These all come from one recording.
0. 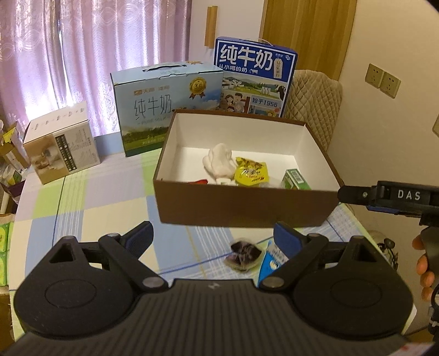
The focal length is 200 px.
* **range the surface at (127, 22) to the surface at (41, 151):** 1.095 m
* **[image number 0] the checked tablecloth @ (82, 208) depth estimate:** 0.378 m
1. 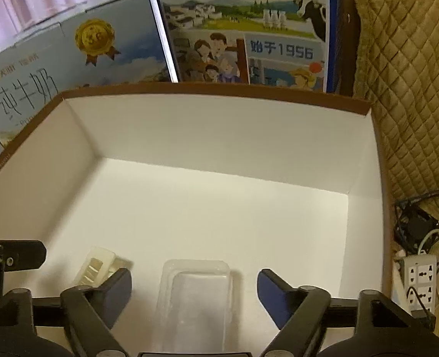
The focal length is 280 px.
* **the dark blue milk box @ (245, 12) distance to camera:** 0.294 m
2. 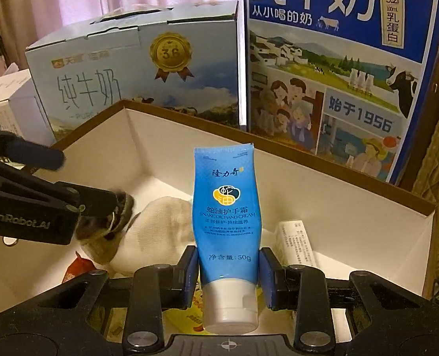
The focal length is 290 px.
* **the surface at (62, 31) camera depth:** 0.338 m
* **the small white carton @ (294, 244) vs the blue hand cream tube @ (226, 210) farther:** the small white carton
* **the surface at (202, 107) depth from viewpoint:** 0.348 m
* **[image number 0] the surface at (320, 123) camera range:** 0.848 m
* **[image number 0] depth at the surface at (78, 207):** 0.376 m
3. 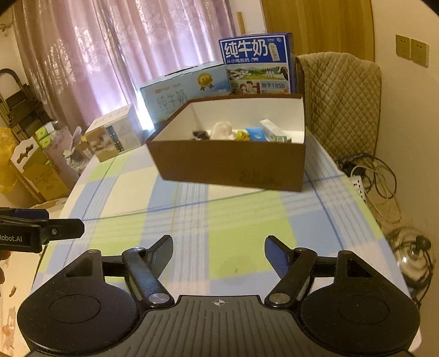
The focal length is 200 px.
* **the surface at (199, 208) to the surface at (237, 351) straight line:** 0.396 m
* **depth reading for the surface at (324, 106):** 0.674 m
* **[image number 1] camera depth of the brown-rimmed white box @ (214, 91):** 0.255 m
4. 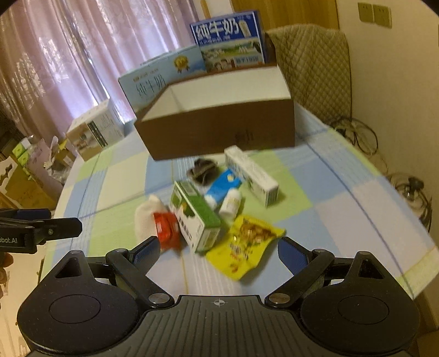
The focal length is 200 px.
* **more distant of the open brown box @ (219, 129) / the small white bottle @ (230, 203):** the open brown box
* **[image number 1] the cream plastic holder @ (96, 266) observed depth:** 0.245 m
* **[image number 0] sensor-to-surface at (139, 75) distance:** 0.415 m
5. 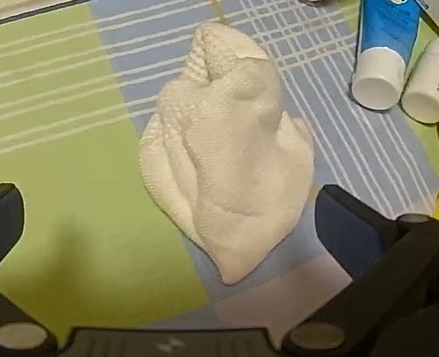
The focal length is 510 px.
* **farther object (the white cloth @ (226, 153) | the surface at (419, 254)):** the white cloth @ (226, 153)
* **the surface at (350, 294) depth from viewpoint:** 0.077 m
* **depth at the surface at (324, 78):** 0.284 m
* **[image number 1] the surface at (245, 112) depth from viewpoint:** 0.261 m
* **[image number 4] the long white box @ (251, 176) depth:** 0.331 m
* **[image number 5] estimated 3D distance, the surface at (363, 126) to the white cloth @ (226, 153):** 0.110 m
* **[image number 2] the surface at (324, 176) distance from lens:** 0.229 m
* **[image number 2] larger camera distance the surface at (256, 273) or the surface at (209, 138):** the surface at (209, 138)
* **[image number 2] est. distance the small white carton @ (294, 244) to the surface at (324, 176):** 0.070 m
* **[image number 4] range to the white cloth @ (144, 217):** 0.322 m
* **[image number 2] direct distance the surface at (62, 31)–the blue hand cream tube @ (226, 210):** 0.367 m
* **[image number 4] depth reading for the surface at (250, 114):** 0.370 m
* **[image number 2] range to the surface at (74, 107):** 0.357 m
